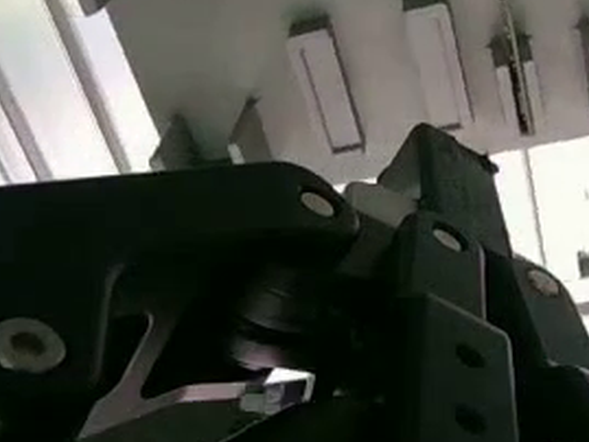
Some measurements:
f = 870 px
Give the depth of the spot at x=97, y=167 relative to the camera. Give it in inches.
About 16 in
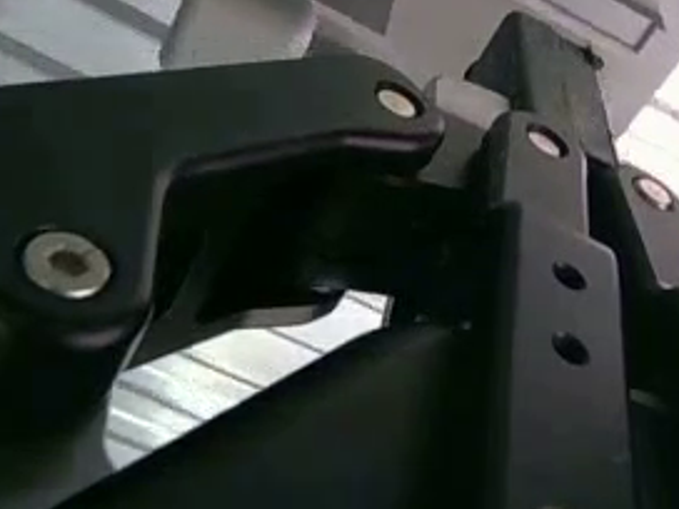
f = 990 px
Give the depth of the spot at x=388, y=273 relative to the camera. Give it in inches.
About 5 in
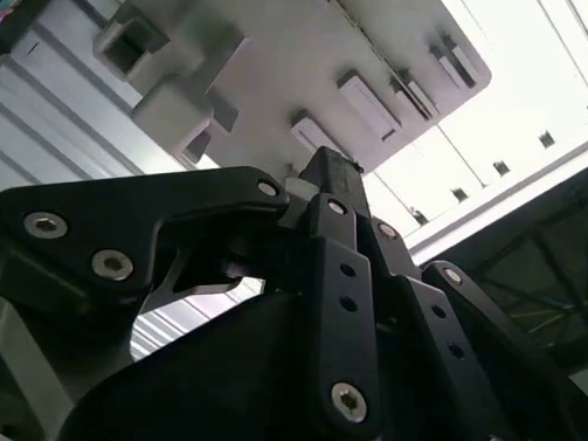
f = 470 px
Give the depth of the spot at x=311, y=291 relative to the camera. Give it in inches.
About 3 in
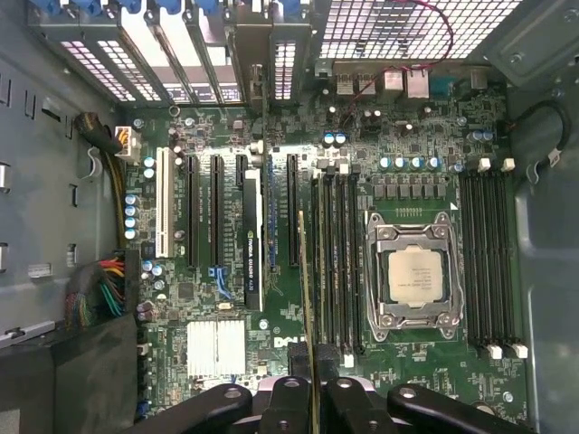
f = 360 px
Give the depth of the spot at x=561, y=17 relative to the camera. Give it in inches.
About 8 in
